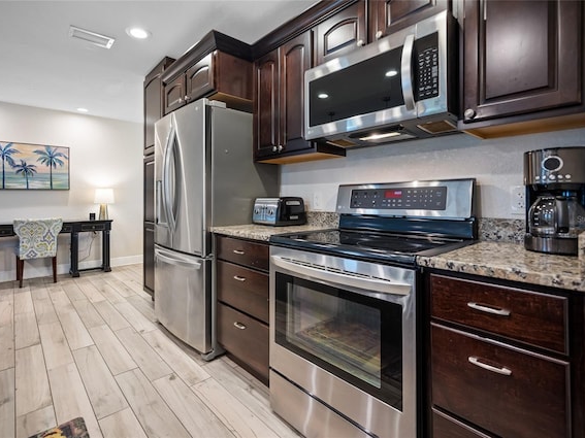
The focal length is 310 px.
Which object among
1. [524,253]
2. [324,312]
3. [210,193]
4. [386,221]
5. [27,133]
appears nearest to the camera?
[524,253]

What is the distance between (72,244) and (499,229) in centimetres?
508

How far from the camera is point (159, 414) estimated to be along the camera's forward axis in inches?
63.2

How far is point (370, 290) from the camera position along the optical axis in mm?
1188

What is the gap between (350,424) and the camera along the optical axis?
1.28 metres

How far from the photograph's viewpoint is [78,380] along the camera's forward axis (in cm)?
189

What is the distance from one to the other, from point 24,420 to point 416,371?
1947 mm

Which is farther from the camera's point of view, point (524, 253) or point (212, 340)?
point (212, 340)

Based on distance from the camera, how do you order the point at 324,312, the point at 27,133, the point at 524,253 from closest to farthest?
the point at 524,253, the point at 324,312, the point at 27,133

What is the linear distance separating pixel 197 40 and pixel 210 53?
1.90ft

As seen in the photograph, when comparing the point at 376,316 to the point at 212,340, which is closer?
the point at 376,316

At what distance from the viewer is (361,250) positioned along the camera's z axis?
1233mm

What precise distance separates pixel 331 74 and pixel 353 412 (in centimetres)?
164

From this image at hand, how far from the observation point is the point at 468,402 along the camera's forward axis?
3.25 feet

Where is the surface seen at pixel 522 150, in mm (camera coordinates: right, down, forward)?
(1028, -305, 1401)

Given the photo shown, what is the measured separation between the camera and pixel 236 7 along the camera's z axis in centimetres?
212

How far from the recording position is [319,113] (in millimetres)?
1764

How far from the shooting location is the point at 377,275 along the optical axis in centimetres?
117

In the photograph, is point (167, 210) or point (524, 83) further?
point (167, 210)

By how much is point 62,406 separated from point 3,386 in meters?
0.52

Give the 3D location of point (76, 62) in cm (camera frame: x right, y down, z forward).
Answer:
(-214, -156, 297)

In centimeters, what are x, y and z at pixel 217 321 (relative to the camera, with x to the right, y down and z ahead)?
(-53, 72, 213)

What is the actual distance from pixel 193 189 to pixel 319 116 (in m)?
1.02
